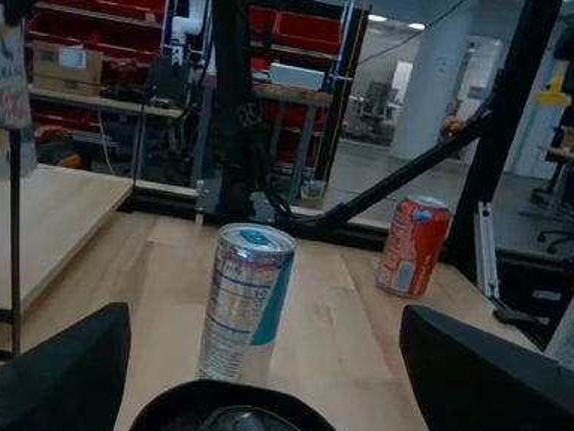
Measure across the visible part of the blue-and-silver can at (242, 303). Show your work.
Actual size ~ 5.0 cm
Edges: (209, 298), (282, 310)
Size in pixels = sqrt((282 - 209)**2 + (310 - 298)**2) = 74 px
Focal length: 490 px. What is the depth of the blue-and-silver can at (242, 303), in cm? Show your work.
Distance = focal length * actual size / size in pixels = 490 * 5.0 / 74 = 33.1 cm
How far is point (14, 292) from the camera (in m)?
0.352
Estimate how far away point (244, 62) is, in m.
0.664
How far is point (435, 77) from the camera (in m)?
4.231
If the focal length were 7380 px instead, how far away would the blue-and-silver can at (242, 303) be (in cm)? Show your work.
Distance = focal length * actual size / size in pixels = 7380 * 5.0 / 74 = 498.6 cm
